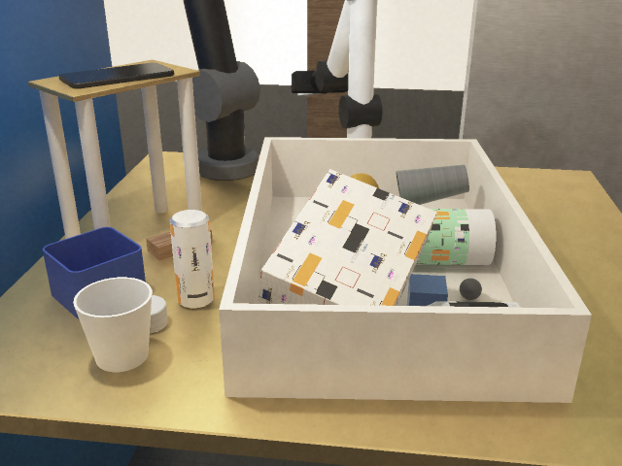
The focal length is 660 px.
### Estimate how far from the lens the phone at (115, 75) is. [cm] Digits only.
99.1

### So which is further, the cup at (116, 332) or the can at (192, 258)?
can

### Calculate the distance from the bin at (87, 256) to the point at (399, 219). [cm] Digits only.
47.6

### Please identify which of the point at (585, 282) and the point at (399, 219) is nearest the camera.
point at (399, 219)

